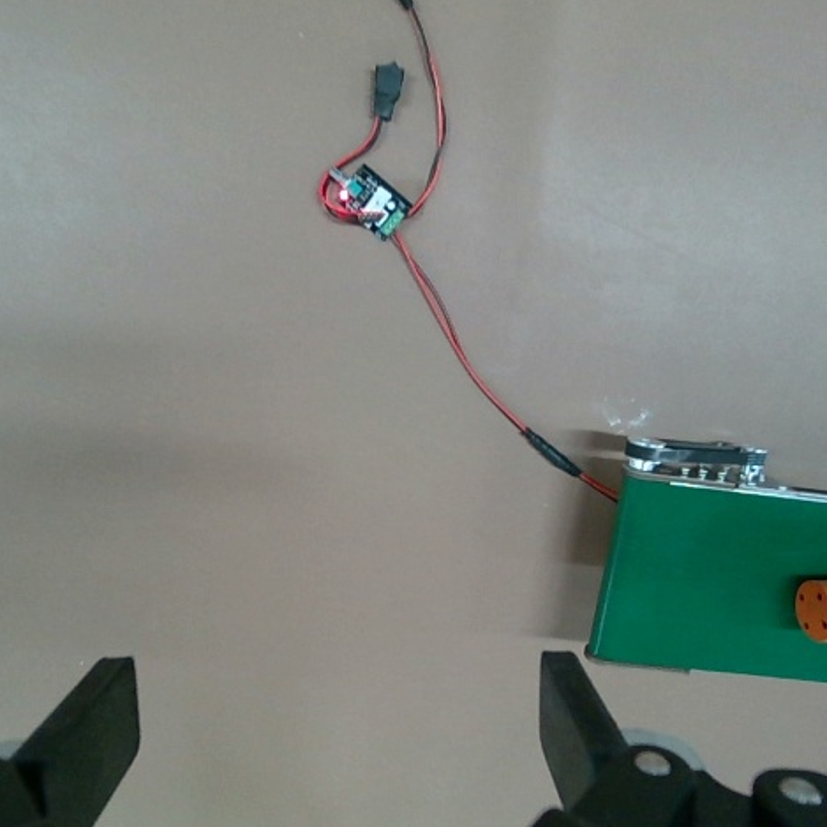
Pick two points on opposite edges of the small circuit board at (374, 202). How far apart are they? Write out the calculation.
Physical span ≈ 5.3 cm
Edge pixels: (347, 175), (398, 226)
Apparent span = √((398 - 347)² + (226 - 175)²) = 72 px
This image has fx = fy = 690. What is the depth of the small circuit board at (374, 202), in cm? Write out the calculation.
Depth = focal length × physical span / apparent span = 690 × 5.3 / 72 = 50.8 cm
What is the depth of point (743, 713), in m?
0.625
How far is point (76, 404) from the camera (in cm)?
55.0
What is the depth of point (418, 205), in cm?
52.3
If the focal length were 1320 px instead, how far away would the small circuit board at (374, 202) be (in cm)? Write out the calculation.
Depth = focal length × physical span / apparent span = 1320 × 5.3 / 72 = 97.2 cm
